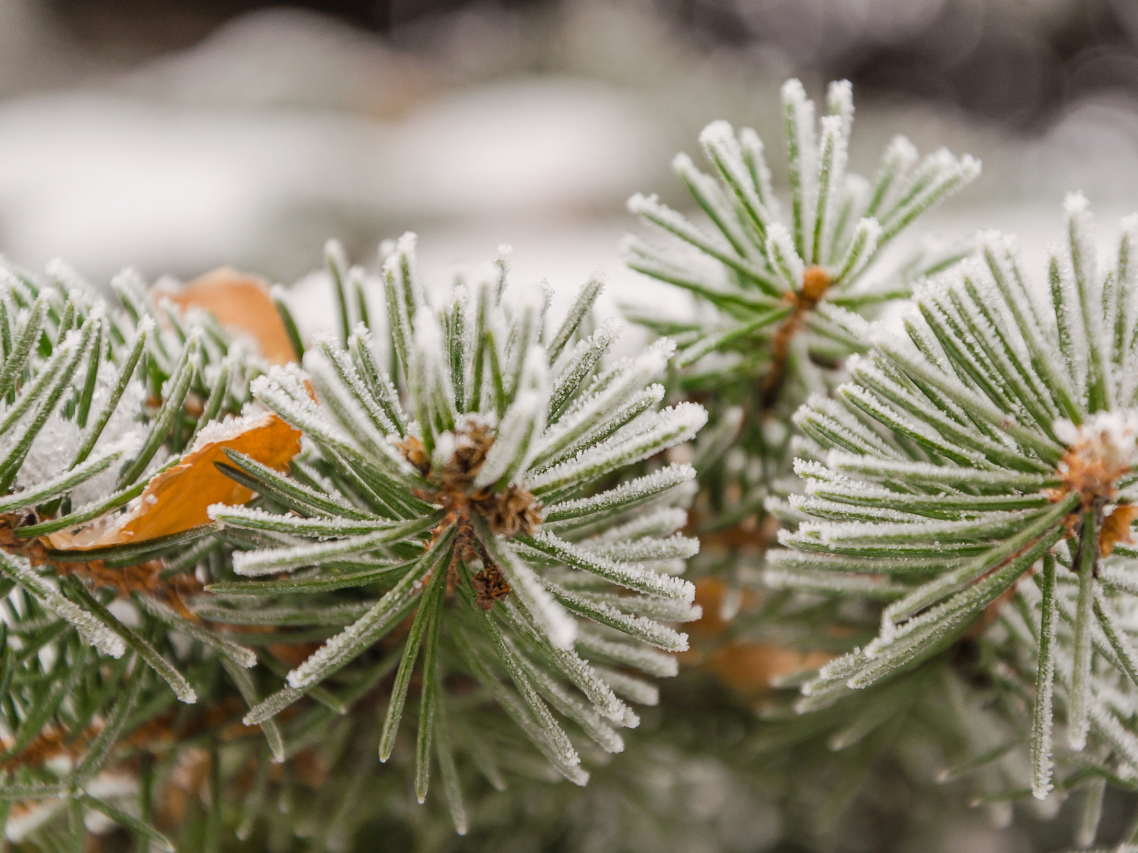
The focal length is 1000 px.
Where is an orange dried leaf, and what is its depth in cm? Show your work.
Location: (189, 485)
Edges: (58, 549), (291, 428)
Size in the image = sqrt((291 - 58)^2 + (549 - 428)^2) = 263 px
Physical size ≈ 2.8 cm
Distance from the camera = focal length * physical size / size in the image = 1000 * 2.8 / 263 = 10.6 cm
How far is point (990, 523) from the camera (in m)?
0.10
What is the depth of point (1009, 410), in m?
0.10
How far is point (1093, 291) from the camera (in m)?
0.10
